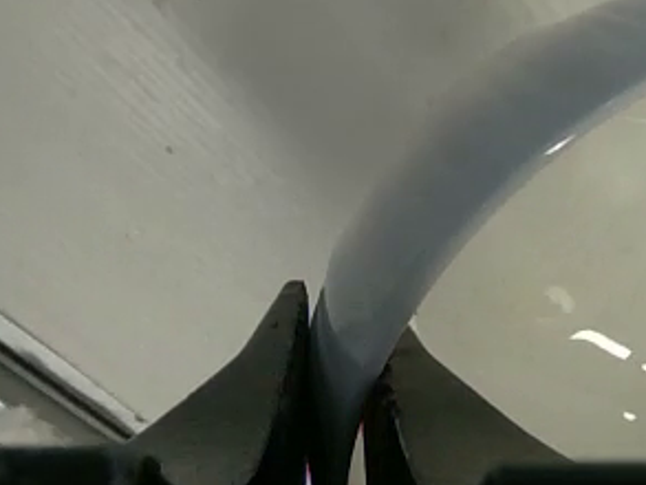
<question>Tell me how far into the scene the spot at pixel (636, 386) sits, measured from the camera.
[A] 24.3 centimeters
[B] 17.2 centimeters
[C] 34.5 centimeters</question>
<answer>[B]</answer>
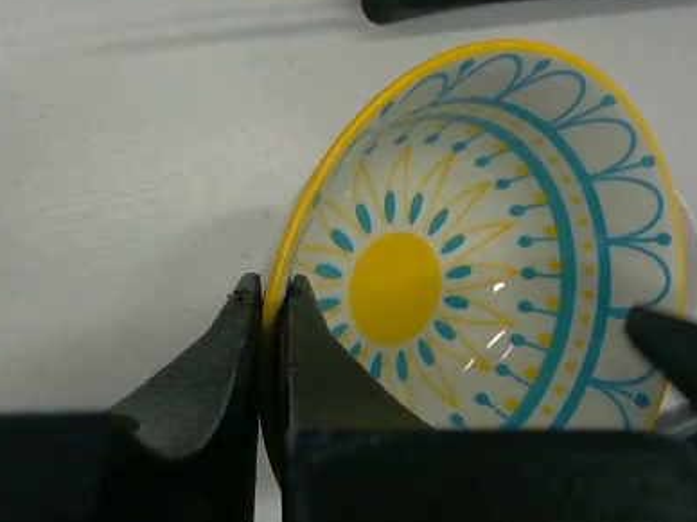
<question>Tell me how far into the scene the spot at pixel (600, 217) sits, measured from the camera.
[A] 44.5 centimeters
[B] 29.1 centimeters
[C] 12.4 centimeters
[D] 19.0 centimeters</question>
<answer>[D]</answer>
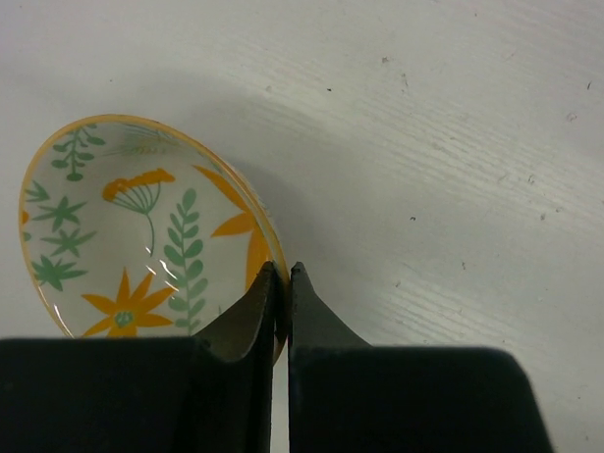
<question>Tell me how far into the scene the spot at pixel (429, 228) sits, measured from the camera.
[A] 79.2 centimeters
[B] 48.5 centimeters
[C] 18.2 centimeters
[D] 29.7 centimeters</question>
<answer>[C]</answer>
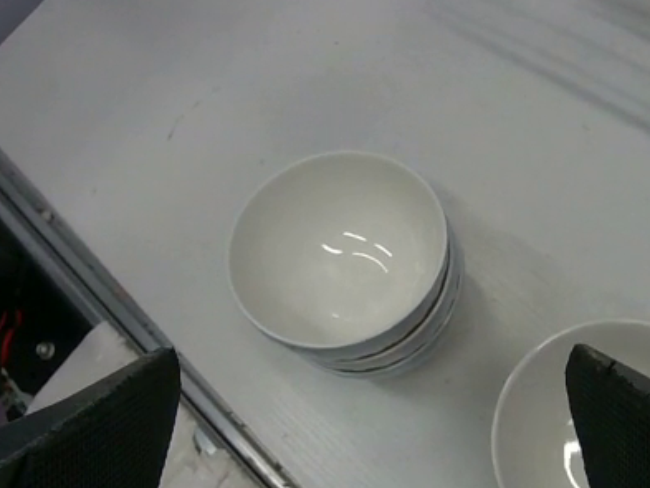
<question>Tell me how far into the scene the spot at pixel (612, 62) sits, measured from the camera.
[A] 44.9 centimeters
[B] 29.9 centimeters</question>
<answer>[A]</answer>
